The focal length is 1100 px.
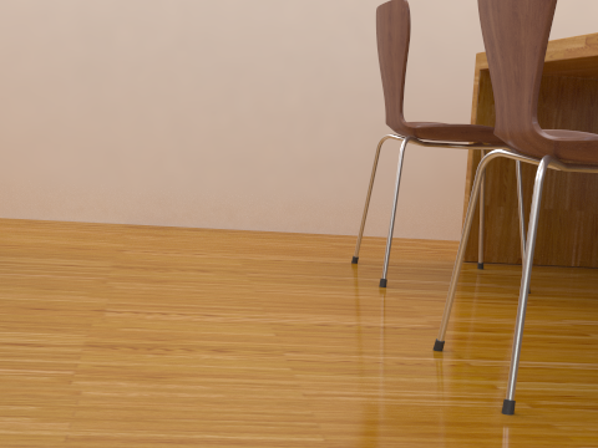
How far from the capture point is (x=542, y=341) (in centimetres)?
209

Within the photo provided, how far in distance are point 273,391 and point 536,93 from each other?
22.7 inches

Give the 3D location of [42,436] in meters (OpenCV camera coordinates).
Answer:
(-0.30, 0.25, 1.31)

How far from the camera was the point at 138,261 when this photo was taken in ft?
9.25

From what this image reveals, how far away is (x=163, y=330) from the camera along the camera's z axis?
1975 mm

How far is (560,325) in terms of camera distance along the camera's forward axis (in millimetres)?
2277

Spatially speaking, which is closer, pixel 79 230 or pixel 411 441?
pixel 411 441

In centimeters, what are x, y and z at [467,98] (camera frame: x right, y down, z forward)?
(58, -43, 377)

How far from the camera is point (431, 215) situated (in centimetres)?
380

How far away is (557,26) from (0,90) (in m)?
1.87

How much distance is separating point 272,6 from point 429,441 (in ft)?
8.19

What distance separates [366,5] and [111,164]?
100 cm

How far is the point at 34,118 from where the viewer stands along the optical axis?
361 centimetres

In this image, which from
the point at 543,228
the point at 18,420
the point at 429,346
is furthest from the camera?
the point at 543,228

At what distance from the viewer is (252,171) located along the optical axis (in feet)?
12.2

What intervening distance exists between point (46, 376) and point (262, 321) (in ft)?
1.97

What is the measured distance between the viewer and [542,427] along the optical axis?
148 cm

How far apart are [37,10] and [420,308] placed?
1840mm

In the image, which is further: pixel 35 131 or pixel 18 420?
pixel 35 131

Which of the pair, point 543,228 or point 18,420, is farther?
point 543,228

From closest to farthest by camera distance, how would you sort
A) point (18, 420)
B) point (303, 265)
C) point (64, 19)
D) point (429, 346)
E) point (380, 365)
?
1. point (18, 420)
2. point (380, 365)
3. point (429, 346)
4. point (303, 265)
5. point (64, 19)

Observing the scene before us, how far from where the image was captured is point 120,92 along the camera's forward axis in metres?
3.64

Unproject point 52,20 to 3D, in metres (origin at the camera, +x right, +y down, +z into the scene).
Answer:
(-0.79, -0.65, 3.59)
